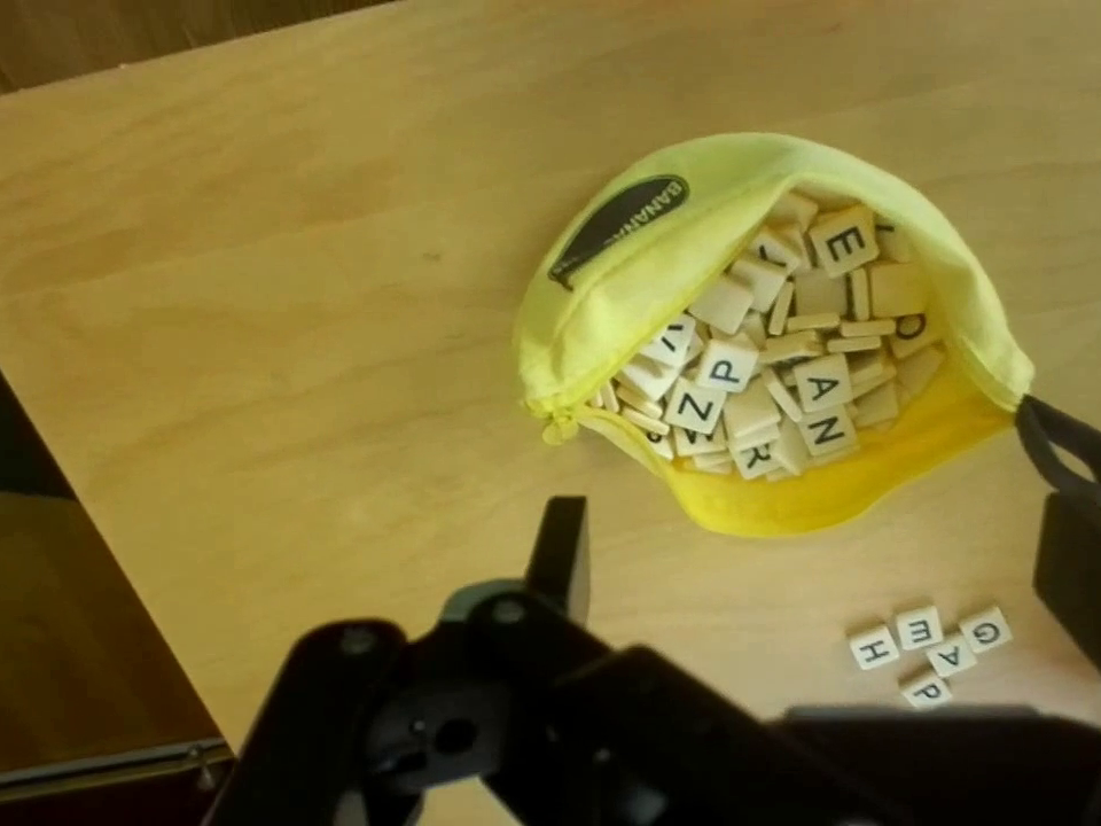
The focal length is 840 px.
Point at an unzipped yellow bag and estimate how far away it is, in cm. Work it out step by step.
Position in the image: (600, 310)
Endpoints: (549, 443), (955, 228)
Span in the image = sqrt((955 - 549)^2 + (443 - 228)^2) = 459 px
Physical span ≈ 14.8 cm
Depth = focal length * physical span / span in the image = 840 * 14.8 / 459 = 27.1 cm
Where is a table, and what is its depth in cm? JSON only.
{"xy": [267, 344], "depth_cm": 31.6}
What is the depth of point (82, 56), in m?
0.92
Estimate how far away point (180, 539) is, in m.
0.35
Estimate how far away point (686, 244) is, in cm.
25.5
